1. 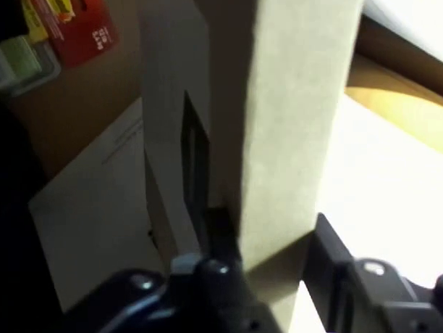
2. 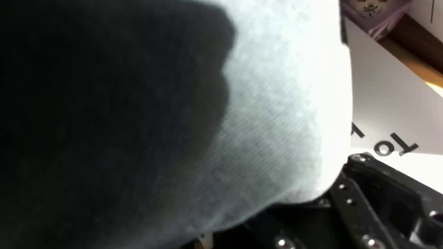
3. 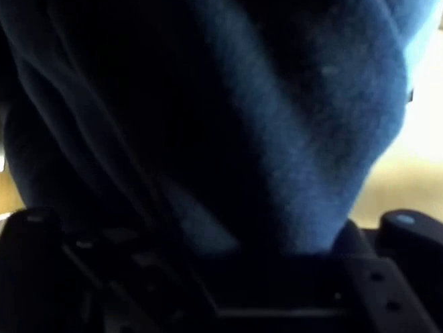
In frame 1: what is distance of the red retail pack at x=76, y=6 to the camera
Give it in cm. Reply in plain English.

By my estimate, the red retail pack at x=76, y=6 is 37.4 centimetres from the camera.

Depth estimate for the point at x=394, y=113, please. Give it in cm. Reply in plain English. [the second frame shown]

The distance between the lens and the point at x=394, y=113 is 22.4 centimetres.

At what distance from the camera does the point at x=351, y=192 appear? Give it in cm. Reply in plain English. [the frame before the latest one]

The point at x=351, y=192 appears at a camera distance of 9.4 centimetres.

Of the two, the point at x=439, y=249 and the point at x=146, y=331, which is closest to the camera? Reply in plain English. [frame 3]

Between the point at x=439, y=249 and the point at x=146, y=331, the one closer to the camera is the point at x=146, y=331.

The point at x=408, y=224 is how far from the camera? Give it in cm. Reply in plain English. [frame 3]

The point at x=408, y=224 is at a depth of 13.5 centimetres.

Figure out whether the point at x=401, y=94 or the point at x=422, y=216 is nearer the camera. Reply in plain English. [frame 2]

From the camera's viewpoint, the closer of the point at x=422, y=216 and the point at x=401, y=94 is the point at x=422, y=216.

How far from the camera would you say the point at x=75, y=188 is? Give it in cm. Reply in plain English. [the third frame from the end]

The point at x=75, y=188 appears at a camera distance of 36.4 centimetres.

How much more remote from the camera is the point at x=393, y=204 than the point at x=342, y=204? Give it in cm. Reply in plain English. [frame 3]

The front-to-back separation from the point at x=342, y=204 back to the point at x=393, y=204 is 33.5 centimetres.

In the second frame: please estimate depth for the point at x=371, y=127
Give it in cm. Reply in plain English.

Measured from the camera, the point at x=371, y=127 is 22.7 centimetres away.

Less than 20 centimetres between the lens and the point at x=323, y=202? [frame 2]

yes

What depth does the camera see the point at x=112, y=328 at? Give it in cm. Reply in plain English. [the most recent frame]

Measured from the camera, the point at x=112, y=328 is 10.0 centimetres away.

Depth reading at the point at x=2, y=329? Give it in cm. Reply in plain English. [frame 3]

In camera coordinates, the point at x=2, y=329 has a depth of 8.5 centimetres.

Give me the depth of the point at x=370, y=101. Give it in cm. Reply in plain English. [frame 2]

The point at x=370, y=101 is at a depth of 23.2 centimetres.

